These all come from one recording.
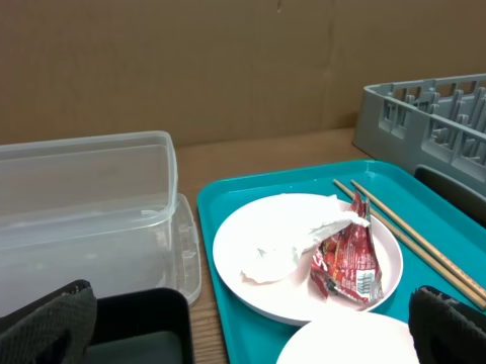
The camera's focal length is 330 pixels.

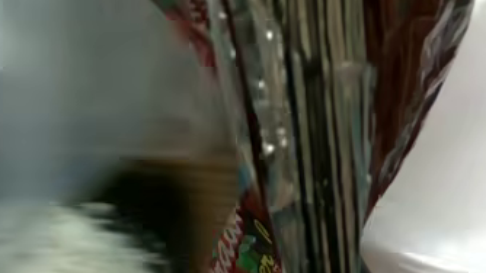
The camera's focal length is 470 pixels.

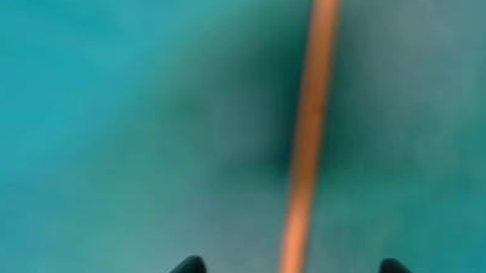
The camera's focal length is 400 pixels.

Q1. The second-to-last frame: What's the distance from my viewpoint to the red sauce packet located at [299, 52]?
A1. Approximately 6.3 cm.

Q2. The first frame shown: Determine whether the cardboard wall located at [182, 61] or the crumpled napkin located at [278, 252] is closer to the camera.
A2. The crumpled napkin.

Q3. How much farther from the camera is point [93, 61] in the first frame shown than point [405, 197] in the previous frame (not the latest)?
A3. 32.6 cm.

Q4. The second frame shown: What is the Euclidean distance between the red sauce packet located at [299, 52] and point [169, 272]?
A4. Approximately 19.7 cm.

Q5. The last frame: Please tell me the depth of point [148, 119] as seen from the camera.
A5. Approximately 12.7 cm.

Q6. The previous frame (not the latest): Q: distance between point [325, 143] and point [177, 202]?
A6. Approximately 17.0 cm.

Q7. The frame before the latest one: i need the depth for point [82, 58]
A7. Approximately 21.6 cm.

